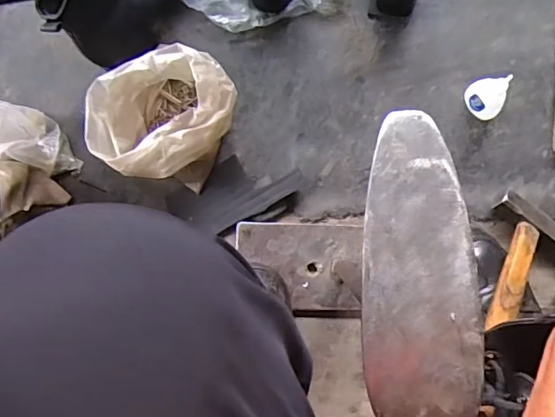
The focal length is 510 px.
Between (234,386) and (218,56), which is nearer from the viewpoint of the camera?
(234,386)

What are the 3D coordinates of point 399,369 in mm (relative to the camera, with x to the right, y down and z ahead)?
(57, 75, 237)

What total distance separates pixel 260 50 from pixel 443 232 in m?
0.41

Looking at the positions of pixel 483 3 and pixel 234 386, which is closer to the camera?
pixel 234 386

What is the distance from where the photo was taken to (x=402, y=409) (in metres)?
0.23

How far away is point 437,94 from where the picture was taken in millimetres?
572

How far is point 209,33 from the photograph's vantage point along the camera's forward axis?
587 millimetres

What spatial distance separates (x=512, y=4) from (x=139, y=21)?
42.0 centimetres

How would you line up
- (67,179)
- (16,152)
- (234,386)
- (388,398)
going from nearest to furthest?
(234,386) < (388,398) < (16,152) < (67,179)

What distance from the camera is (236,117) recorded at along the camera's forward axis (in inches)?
22.84

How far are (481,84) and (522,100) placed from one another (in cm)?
7.2

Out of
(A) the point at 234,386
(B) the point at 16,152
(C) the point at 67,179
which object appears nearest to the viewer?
(A) the point at 234,386

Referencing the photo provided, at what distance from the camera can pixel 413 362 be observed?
23.8 centimetres

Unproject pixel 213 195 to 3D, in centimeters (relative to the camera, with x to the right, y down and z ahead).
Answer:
(-7.4, -1.5, 58.6)

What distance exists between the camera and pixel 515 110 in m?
0.57

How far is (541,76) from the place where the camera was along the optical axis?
57.2 cm

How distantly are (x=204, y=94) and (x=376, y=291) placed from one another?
12.75 inches

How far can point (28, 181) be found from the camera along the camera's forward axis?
21.42 inches

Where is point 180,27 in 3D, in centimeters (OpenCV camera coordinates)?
(-11.1, -20.8, 58.5)

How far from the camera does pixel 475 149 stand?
1.885 ft

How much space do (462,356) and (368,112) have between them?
1.280ft

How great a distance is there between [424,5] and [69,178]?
0.45 meters
